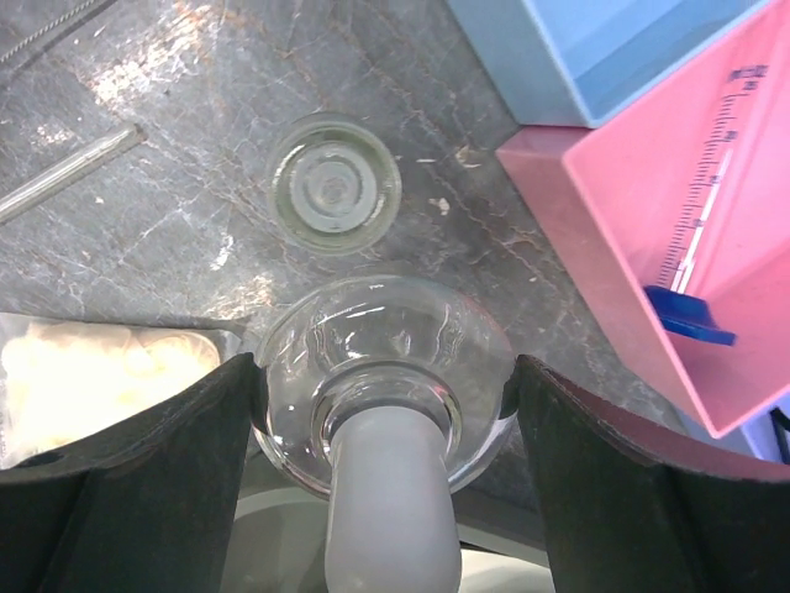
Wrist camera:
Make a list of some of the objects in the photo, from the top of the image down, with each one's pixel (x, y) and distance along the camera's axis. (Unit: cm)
1. blue plastic bin: [580, 63], 21.7 cm
2. pink plastic bin: [607, 199], 23.8 cm
3. clear plastic bag: [62, 383], 21.5 cm

